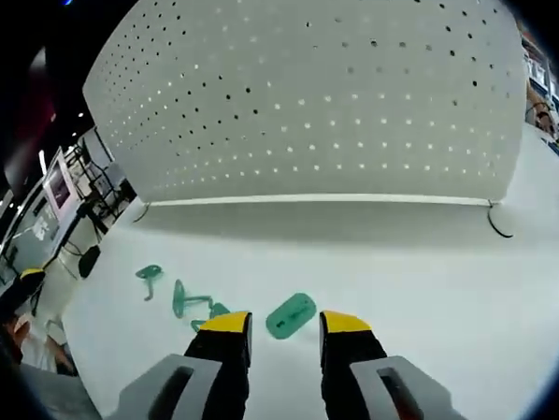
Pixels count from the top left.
(1) Is pixel (387, 364) further away from the camera than the mounting plate at (320, 93)? Write 1 for yes and 0 for no.
Solution: 0
(2) Is pixel (138, 129) nearer to the camera than pixel (244, 100), or the other way round?
Solution: pixel (244, 100)
(3) What's the depth to the bent hook at (191, 299), in centimeters? Leave out the unit.
Solution: 18.2
(4) Depth to pixel (309, 96), please. Answer in centimeters. Leave out the unit.
Solution: 16.5
